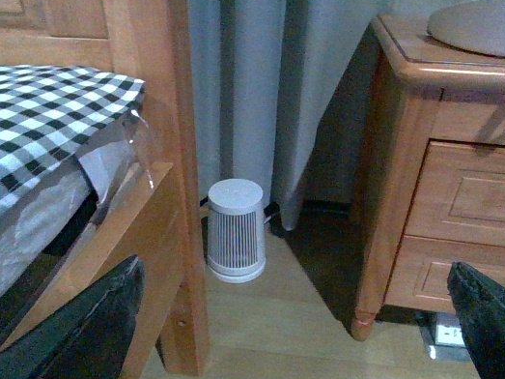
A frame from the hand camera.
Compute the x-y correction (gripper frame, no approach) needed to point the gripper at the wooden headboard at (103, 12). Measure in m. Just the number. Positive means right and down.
-0.148, -0.038
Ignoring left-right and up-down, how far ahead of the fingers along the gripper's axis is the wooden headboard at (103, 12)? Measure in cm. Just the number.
29.6
